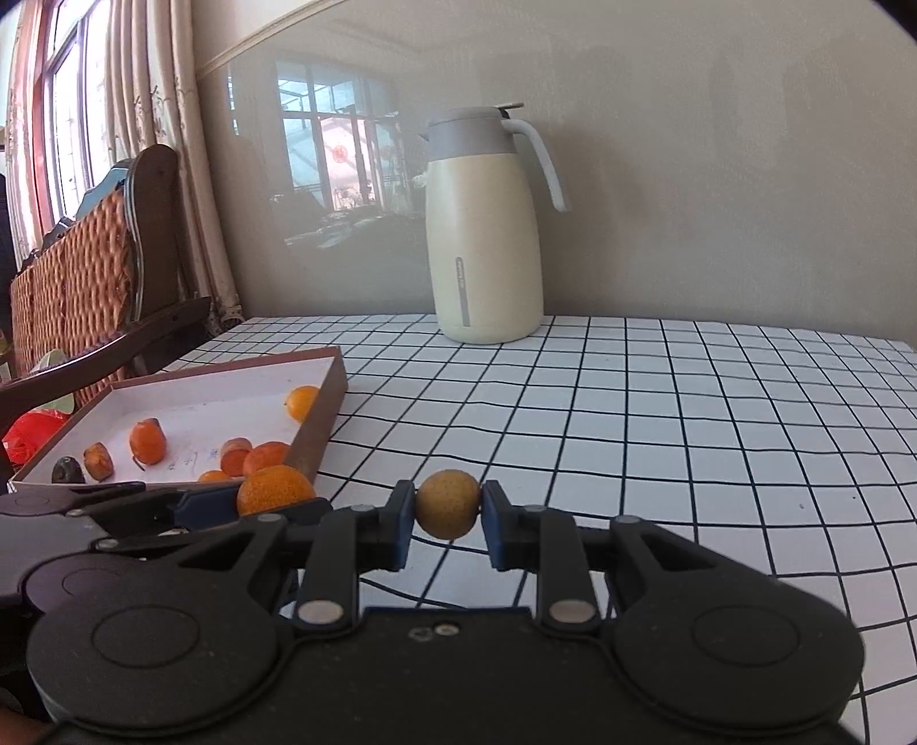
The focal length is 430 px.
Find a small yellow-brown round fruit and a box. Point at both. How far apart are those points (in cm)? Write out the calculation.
Small yellow-brown round fruit: pixel (447, 502), depth: about 13.3 cm
Box: pixel (208, 404), depth: about 43.6 cm
Difference across the image: about 27.7 cm
Depth difference = 43.6 - 13.3 = 30.3 cm
Total distance = sqrt(difference across the image^2 + depth difference^2) = sqrt(27.7^2 + 30.3^2) = 41.1 cm
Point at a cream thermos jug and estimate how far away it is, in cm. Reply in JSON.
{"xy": [482, 228], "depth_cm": 43.3}
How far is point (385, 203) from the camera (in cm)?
60.3
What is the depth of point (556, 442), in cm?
31.1
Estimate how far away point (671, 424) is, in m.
0.308
